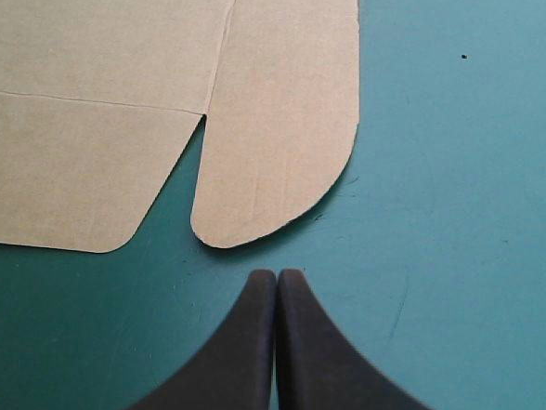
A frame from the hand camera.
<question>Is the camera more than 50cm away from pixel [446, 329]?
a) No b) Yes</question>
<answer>a</answer>
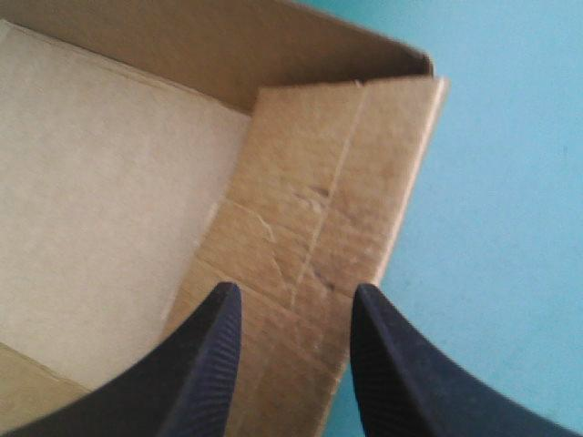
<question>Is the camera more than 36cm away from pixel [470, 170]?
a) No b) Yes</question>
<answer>a</answer>
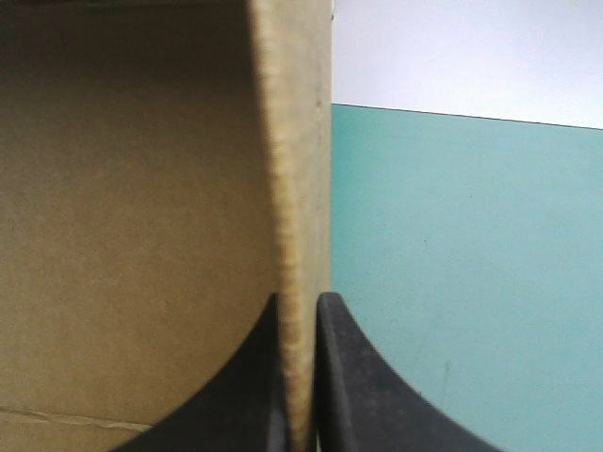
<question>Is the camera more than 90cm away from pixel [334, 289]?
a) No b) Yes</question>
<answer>a</answer>
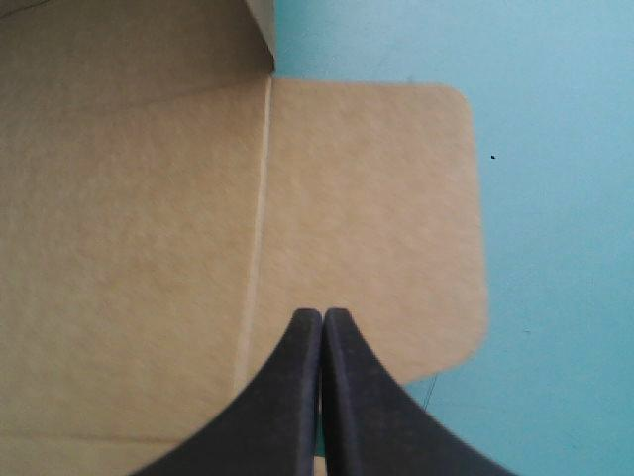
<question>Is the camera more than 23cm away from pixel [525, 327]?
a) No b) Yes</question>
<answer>b</answer>
